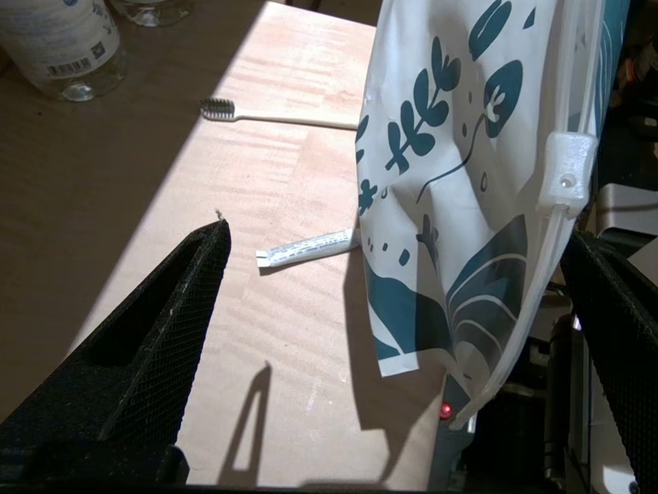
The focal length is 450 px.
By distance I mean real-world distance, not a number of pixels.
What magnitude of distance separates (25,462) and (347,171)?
0.267m

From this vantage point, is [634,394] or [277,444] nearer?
[634,394]

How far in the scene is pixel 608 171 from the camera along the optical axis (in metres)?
0.428

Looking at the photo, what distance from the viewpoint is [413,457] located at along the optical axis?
23.3 centimetres

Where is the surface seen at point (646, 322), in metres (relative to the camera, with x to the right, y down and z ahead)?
(0.064, 0.015, 0.085)

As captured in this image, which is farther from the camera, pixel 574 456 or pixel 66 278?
pixel 574 456

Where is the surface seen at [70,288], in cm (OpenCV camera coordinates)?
(-14.6, 2.4, 26.3)

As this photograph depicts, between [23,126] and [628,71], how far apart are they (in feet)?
1.842

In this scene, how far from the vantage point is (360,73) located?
35.1 cm

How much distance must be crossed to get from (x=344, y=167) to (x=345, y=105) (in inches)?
2.22

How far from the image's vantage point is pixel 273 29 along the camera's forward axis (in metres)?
0.369

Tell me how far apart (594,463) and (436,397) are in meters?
0.181

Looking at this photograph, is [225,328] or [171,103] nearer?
[225,328]

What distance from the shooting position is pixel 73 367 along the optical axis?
0.076 metres

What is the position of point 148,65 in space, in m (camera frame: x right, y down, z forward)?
(-0.134, -0.135, 0.345)

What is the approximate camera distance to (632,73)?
1.506ft

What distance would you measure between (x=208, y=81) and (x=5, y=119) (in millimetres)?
135

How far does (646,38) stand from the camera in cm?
45.9

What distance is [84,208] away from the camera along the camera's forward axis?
288mm

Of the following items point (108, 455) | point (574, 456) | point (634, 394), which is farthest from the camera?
point (574, 456)

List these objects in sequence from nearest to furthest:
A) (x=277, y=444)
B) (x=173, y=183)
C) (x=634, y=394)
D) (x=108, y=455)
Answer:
(x=108, y=455) → (x=634, y=394) → (x=277, y=444) → (x=173, y=183)

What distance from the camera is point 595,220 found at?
41.5 centimetres

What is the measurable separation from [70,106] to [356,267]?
229 millimetres
